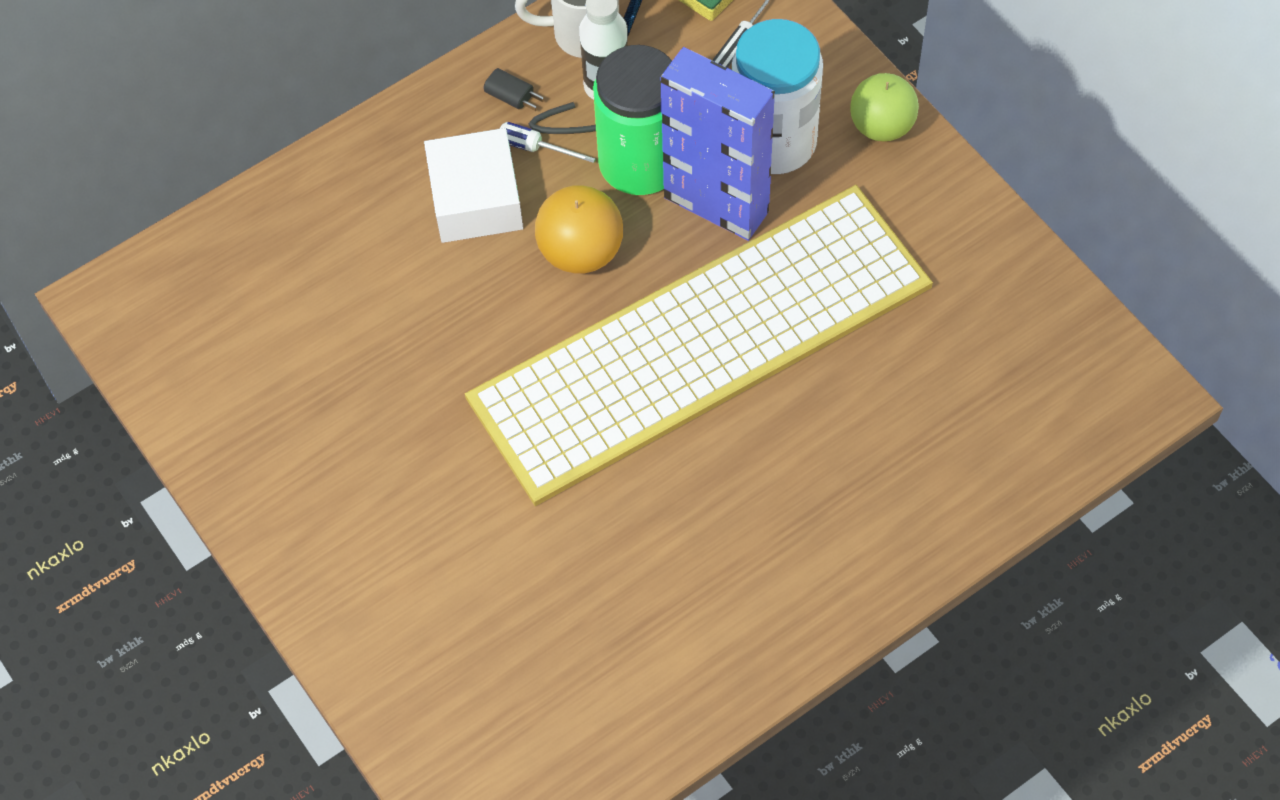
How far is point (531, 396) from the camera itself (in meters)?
2.027

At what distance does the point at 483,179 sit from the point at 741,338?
293 millimetres

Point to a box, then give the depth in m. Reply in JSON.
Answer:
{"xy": [473, 185], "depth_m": 2.098}

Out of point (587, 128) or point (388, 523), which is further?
point (587, 128)

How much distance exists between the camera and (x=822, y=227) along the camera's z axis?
2106 mm

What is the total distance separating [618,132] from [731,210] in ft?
0.435

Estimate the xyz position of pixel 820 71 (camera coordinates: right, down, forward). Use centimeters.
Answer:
(16.8, -30.6, 205.2)

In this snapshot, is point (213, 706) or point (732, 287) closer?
point (732, 287)

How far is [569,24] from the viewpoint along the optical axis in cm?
218.1

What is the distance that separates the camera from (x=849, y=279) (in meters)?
2.077

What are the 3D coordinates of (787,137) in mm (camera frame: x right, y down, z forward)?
(140, -250, 2093)

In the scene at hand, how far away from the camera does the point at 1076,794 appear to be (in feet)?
8.453

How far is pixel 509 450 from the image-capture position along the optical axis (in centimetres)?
200.6

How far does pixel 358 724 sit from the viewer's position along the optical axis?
1.903 metres

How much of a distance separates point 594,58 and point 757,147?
23.2 cm

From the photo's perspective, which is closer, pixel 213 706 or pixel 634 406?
pixel 634 406

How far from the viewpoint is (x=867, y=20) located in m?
3.102

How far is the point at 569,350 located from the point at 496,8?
871 millimetres
